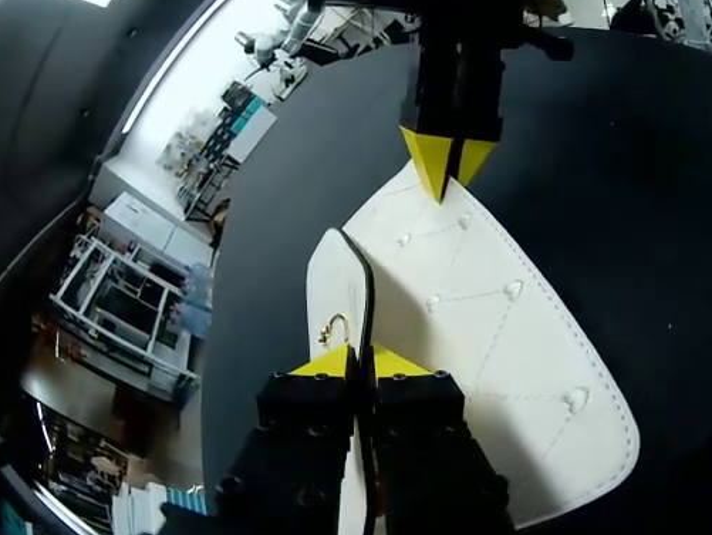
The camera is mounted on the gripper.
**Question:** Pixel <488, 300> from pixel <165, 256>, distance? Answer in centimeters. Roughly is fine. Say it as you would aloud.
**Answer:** Four hundred fifty-eight centimetres.

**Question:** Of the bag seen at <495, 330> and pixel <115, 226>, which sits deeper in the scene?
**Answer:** Pixel <115, 226>.

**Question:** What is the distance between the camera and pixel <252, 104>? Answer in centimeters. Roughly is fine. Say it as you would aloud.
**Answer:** One hundred ninety-seven centimetres.

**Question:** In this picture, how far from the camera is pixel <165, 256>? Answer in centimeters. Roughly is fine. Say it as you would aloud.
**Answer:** Three hundred seventy-three centimetres.

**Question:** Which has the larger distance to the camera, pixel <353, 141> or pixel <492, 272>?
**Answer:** Pixel <353, 141>.

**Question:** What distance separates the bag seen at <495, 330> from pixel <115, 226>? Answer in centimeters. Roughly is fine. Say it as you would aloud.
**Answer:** Four hundred eighty-seven centimetres.

